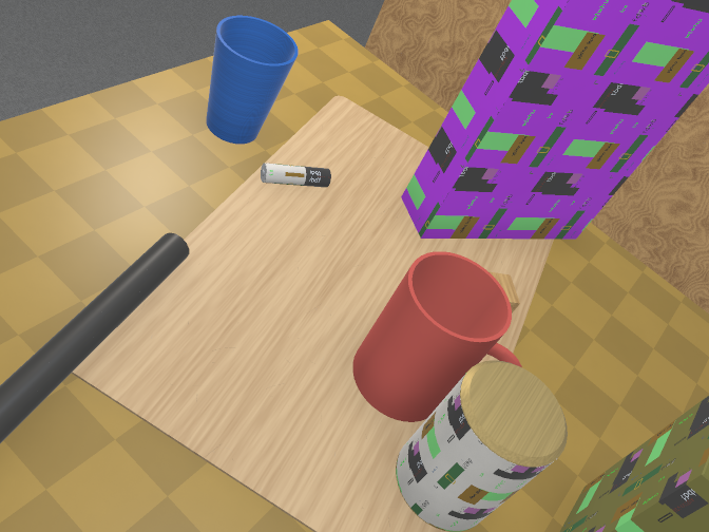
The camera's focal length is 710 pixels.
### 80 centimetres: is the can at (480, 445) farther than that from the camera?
no

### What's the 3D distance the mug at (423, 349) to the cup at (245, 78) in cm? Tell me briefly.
Around 29.9 centimetres, point to point.

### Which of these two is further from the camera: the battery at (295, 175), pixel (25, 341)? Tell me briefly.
The battery at (295, 175), I'd say.

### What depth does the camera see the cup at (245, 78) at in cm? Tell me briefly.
Estimated at 62.3 centimetres.

